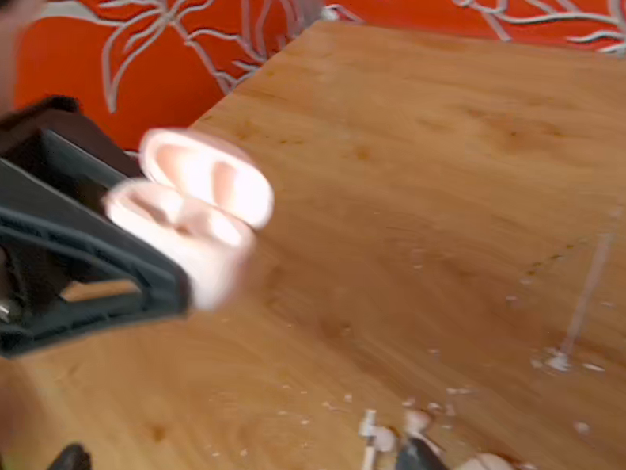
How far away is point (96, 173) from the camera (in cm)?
18.9

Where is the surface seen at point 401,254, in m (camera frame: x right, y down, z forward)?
(0.079, 0.013, 0.520)

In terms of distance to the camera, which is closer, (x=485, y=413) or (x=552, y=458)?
(x=552, y=458)

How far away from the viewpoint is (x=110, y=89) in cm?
72.9

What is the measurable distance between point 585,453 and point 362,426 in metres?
0.141

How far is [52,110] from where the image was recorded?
20.4 cm

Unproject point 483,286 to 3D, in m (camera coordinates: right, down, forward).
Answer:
(0.139, 0.036, 0.475)

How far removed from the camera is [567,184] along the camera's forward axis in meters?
0.527

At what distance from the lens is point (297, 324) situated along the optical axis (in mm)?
495

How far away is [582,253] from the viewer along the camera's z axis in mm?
474

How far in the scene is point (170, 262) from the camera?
0.508 feet

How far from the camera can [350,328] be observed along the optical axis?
18.81 inches

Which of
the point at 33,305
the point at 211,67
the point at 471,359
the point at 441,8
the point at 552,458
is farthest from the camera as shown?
the point at 211,67

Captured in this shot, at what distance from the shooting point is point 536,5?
684 millimetres

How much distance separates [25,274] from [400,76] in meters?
0.640

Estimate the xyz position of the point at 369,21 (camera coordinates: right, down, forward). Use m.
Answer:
(0.091, -0.342, 0.889)

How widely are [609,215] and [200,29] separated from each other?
1.988 feet

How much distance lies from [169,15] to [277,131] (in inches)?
9.69

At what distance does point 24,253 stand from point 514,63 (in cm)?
65.4

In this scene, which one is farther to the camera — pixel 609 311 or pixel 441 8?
pixel 441 8

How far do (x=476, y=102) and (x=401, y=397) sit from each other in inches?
14.21

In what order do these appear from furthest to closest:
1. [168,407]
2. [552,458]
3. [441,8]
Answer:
[441,8], [168,407], [552,458]

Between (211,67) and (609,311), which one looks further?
(211,67)
